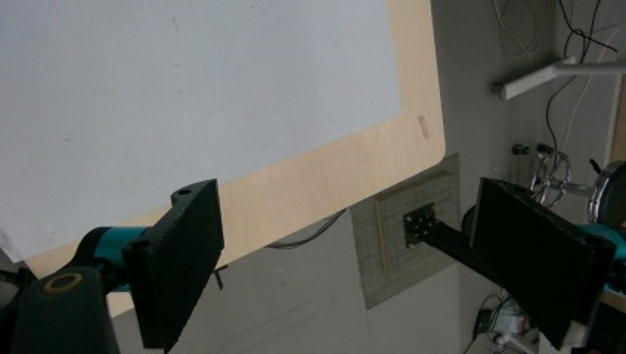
1. Give the depth of the spot at pixel <81, 179> relative to the camera. Give it in m. Round it. Number only.
0.3
2. The spot at pixel <204, 298> further away than the spot at pixel <576, 15>? Yes or no?
no
3. Depth of the spot at pixel <585, 80> from the viewer? Give it in m. Round it. Number only.
1.8
4. What distance is there between the spot at pixel <377, 252> and the spot at pixel <576, 15>? Give it in m. Round it. Number only.
1.6
5. Distance between the spot at pixel <411, 43> and the spot at pixel <204, 298> please
Give it in m. Round it. Number only.
1.1
6. I'm checking: the spot at pixel <377, 252> further than 2 meters from the camera? Yes or no?
no
7. Find the depth of the spot at pixel <471, 294>. Give it in m. Round it. Number only.
1.8
